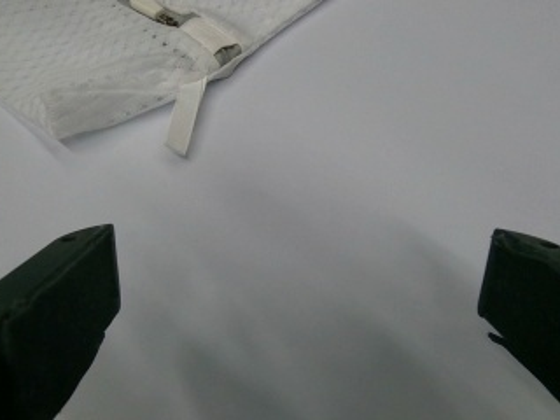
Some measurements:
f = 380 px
Along the viewing direction, how far away is the surface at 496,63? Round it. Tell me briefly.
Looks like 19 cm.
Of the surface at 475,307 and the surface at 65,84, which has the smaller depth? Answer in a sentence.
The surface at 475,307 is in front.
what depth is the surface at 116,128 at
Round it. Answer in a sentence.
I'd estimate 15 cm.
By how much does the camera's distance to the surface at 156,70 exceed its distance to the surface at 308,310? Round it. Tell me briefly.
By about 5 cm.
In this picture, how far from the camera is the surface at 417,70? Round it. Tell me briefly.
About 18 cm.
